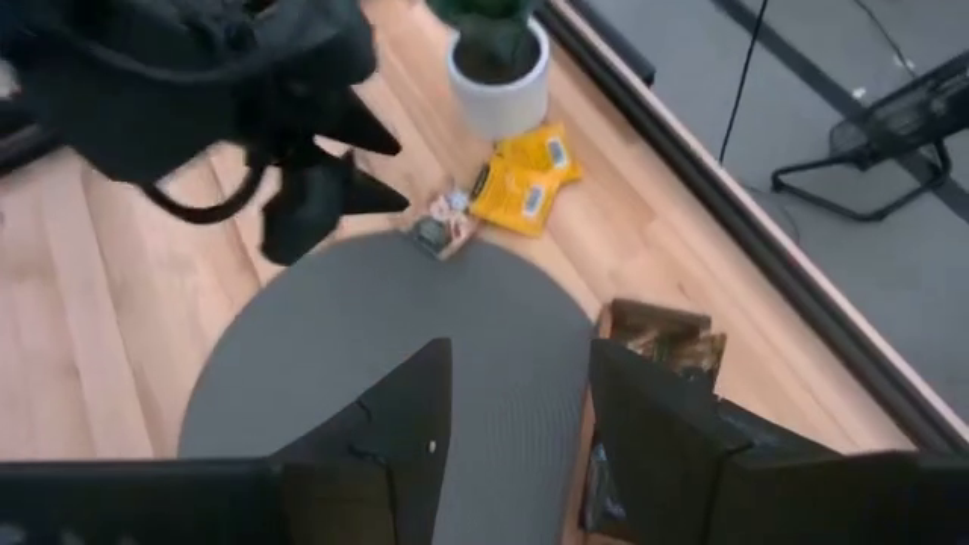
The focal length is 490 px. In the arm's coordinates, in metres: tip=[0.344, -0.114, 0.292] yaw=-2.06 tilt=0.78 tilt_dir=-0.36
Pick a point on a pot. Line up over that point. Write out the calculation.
Pot: pixel (506, 106)
Spot straight below the gripper: (544, 451)
Offset right in the image: about -0.020 m
Offset up in the image: about 0.292 m
Image right, in the arm's axes = (cos(yaw), sin(yaw)) = (cos(-2.06), sin(-2.06)) = (-0.470, -0.883)
Image up, in the arm's axes = (-sin(yaw), cos(yaw)) = (0.883, -0.470)
Move = offset right * image right + offset up * image up = -0.020 * (-0.470, -0.883) + 0.292 * (0.883, -0.470) = (0.267, -0.120) m
New position = tip + move = (0.344, -0.114) + (0.267, -0.120) = (0.611, -0.234) m
Length of the move = sqrt(0.267^2 + (-0.120)^2) = 0.293 m
Lined up before moving (within 0.02 m)? 0.293 >= 0.02, so no
